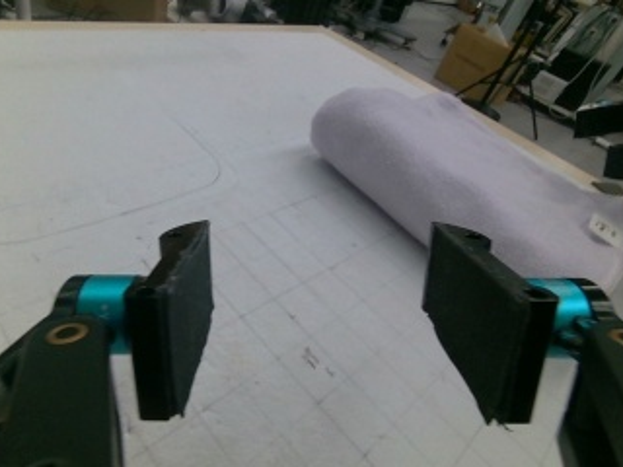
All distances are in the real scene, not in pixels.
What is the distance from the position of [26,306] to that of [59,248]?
0.033 metres

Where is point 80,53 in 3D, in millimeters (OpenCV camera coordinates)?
(-181, -141, 316)

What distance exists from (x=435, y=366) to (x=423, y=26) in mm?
4501

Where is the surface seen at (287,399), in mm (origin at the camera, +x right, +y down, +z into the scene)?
(-9, 63, 159)

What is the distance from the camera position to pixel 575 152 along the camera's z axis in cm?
264.5

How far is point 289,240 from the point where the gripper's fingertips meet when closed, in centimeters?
11.5

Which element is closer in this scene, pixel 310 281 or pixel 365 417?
pixel 365 417

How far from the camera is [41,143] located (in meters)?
0.223

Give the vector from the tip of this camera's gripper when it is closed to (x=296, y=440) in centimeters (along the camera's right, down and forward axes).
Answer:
(-0.6, 6.6, 3.5)

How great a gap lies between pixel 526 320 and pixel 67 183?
213 mm

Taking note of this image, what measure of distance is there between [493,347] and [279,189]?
0.198 metres

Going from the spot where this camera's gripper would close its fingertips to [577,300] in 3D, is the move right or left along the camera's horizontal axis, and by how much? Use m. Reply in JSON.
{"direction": "right", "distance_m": 0.044}

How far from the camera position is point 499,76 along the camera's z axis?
2581 mm

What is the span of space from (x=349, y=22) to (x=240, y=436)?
11.438ft

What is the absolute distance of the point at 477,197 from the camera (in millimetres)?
234

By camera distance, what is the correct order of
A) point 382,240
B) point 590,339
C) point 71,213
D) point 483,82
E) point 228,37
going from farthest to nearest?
point 483,82 > point 228,37 > point 382,240 > point 71,213 > point 590,339

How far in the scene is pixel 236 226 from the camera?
0.730 ft

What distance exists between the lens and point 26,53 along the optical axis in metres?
0.290

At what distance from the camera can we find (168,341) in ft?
0.244

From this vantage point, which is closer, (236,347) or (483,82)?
(236,347)

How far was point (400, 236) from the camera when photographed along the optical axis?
264 mm

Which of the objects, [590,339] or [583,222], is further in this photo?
[583,222]

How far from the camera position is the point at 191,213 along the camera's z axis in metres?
0.219

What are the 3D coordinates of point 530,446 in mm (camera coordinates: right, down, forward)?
(89, 88, 180)

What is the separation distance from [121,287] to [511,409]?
0.239 ft

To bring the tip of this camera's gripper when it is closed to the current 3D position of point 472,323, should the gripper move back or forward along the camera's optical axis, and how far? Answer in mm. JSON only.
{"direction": "back", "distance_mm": 31}

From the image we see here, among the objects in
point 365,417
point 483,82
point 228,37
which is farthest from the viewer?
point 483,82
